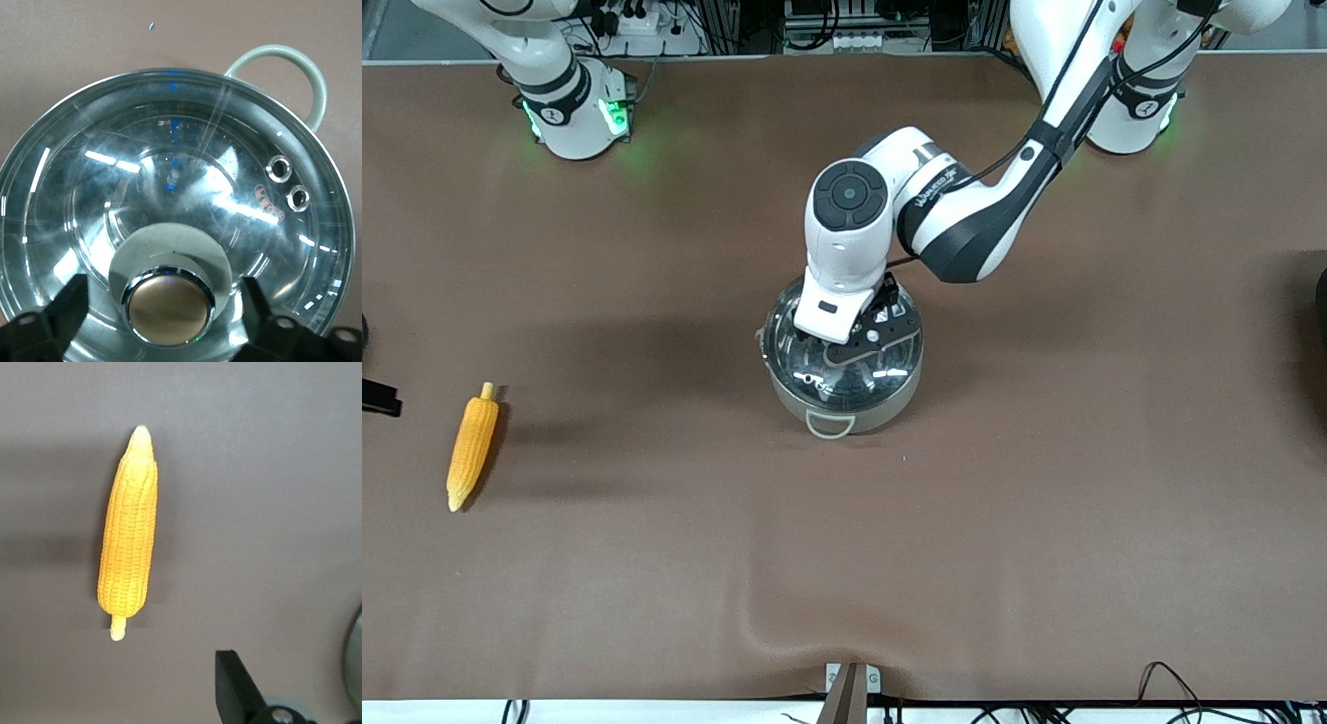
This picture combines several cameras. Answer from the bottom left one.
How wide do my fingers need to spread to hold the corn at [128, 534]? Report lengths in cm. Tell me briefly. The corn at [128, 534] has a width of 5 cm.
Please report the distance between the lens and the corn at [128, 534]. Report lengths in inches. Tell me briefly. The distance from the camera to the corn at [128, 534] is 15 in.
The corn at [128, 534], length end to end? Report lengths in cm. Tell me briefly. End to end, the corn at [128, 534] spans about 21 cm.
